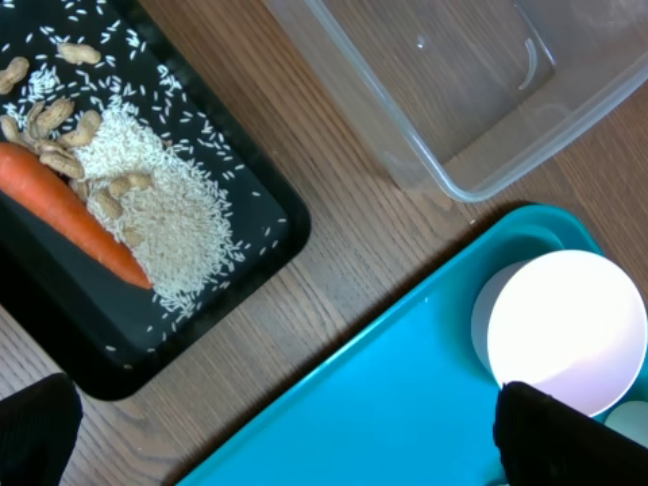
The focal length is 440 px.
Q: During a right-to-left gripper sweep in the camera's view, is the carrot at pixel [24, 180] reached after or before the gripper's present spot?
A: After.
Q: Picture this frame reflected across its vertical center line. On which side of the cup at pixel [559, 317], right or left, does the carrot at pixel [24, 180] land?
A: Right.
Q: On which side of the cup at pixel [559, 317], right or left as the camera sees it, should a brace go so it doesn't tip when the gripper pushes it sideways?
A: Right.
